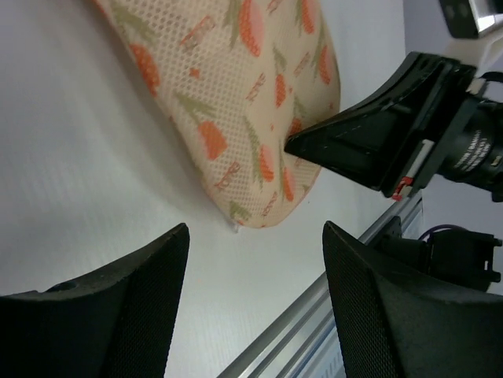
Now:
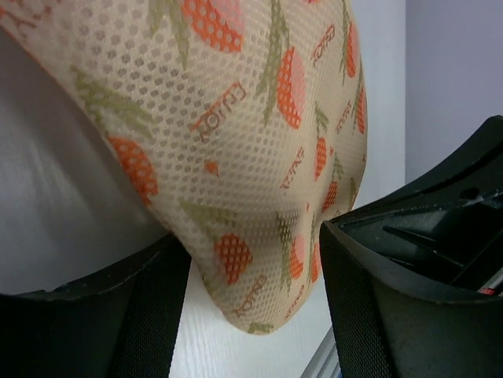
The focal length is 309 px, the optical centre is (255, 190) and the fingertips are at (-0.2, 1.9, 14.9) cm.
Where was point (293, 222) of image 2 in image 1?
[259, 131]
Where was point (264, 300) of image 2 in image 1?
[239, 184]
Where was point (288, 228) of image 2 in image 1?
[255, 133]
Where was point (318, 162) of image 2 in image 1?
[278, 94]
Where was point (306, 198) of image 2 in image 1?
[269, 118]
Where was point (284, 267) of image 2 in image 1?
[254, 163]
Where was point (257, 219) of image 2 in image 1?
[229, 117]
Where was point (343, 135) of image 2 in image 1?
[303, 80]
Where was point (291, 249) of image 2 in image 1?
[260, 152]
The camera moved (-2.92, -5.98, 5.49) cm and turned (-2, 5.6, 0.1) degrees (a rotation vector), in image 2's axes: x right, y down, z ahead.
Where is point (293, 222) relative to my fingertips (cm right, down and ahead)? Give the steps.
In image 1: (259, 131)
Lens distortion: small
Corrected for the turn = (259, 131) rotated by (2, -5.6, -0.1) degrees = (229, 120)
Shift in y = 120 - 222 = -102 px
Pixels from centre = 120 - 190 = -70 px
Depth = (focal length × move down - pixels from centre × move ahead) / shift = (309 × (-5.98) - (-70) × 5.49) / (-102) = (-1847.82 - (-384.3)) / (-102) = -1463.52 / (-102) = 14.3 cm
Right of the camera = (x - centre x) × depth / focal length = (293 - 255) × 14.3 / 309 = 1.8 cm
Down from the camera = (y - centre y) × depth / focal length = (222 - 190) × 14.3 / 309 = 1.5 cm
From the fingertips = (right, down, depth) - fingertips = (1.8, 1.5, 14.3) - (-0.2, 1.9, 14.9) = (2.0, -0.4, -0.6) cm
If I closed now, would that point be between the fingertips? yes
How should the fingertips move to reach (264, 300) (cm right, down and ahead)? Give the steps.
In image 1: (239, 184)
Lens distortion: small
Corrected for the turn = (239, 184) rotated by (2, -5.6, -0.1) degrees = (208, 173)
Shift in y = 173 - 300 = -127 px
Pixels from centre = 173 - 190 = -17 px
Depth = (focal length × move down - pixels from centre × move ahead) / shift = (309 × (-5.98) - (-17) × 5.49) / (-127) = (-1847.82 - (-93.33)) / (-127) = -1754.49 / (-127) = 13.8 cm
Right of the camera = (x - centre x) × depth / focal length = (264 - 255) × 13.8 / 309 = 0.4 cm
Down from the camera = (y - centre y) × depth / focal length = (300 - 190) × 13.8 / 309 = 4.9 cm
From the fingertips = (right, down, depth) - fingertips = (0.4, 4.9, 13.8) - (-0.2, 1.9, 14.9) = (0.6, 3.0, -1.1) cm
If I closed now, would that point be between the fingertips? maybe
